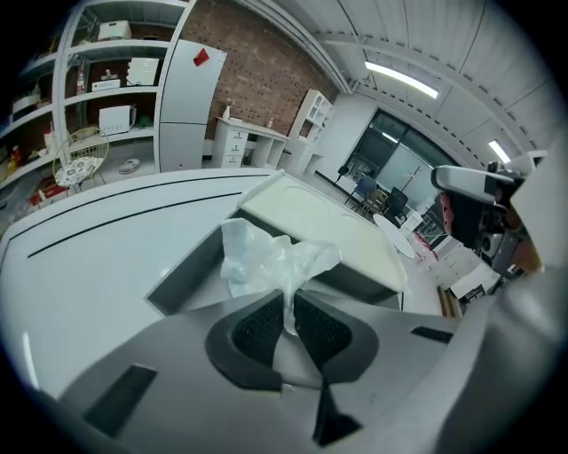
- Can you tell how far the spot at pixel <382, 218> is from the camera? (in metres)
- 1.116 metres
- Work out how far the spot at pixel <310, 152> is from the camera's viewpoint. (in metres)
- 2.869 metres
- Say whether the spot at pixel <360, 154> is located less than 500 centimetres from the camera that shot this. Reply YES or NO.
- YES
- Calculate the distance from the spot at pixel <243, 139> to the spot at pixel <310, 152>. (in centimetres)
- 169.8 centimetres
